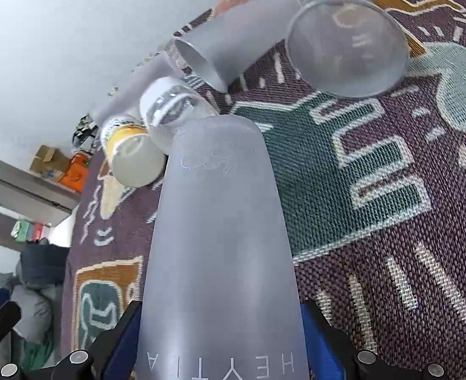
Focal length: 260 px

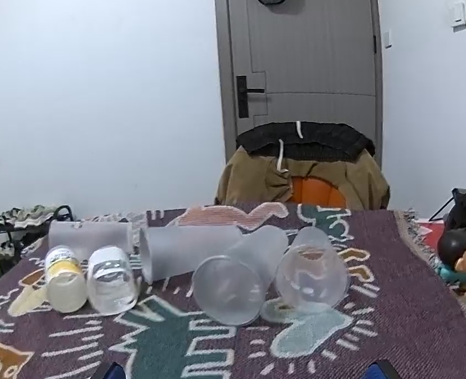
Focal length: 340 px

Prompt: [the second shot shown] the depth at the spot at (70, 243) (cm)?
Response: Close to 56.3 centimetres.

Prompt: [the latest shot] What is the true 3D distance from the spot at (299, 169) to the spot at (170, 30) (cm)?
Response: Approximately 116.8 centimetres.

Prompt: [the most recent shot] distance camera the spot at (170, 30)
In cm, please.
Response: The spot at (170, 30) sits about 178.9 centimetres away.

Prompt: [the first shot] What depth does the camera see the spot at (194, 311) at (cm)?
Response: The camera is 8.1 centimetres from the spot at (194, 311).

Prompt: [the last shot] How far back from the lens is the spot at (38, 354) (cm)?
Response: 33.5 centimetres from the camera.

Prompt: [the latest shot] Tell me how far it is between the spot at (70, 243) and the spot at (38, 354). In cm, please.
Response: It's about 25.4 centimetres.

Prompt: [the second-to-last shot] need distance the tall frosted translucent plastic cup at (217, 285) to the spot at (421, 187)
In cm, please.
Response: Looks like 13.3 centimetres.

